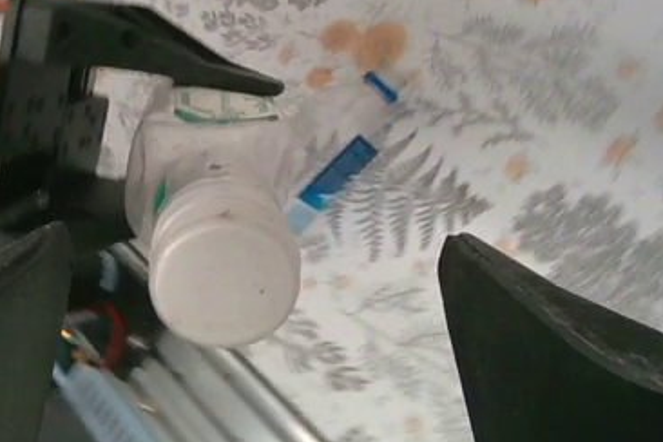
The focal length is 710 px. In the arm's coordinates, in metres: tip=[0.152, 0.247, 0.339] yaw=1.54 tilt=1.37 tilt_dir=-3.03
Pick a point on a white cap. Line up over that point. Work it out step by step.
White cap: at (223, 274)
Going straight down, the gripper lands at: (586, 408)
Offset right in the image ≈ -0.026 m
Offset up in the image ≈ 0.004 m
Image right, in the arm's axes = (cos(yaw), sin(yaw)) = (cos(1.54), sin(1.54)) = (0.031, 1.000)
Image up, in the arm's axes = (-sin(yaw), cos(yaw)) = (-1.000, 0.031)
Move = offset right × image right + offset up × image up = -0.026 × (0.031, 1.000) + 0.004 × (-1.000, 0.031) = (-0.005, -0.026) m
New position = tip + move = (0.152, 0.247) + (-0.005, -0.026) = (0.147, 0.221) m
Distance to move = √((-0.005)² + (-0.026)²) = 0.026 m
Lined up to begin with (within 0.02 m)? 0.026 ≥ 0.02, so no
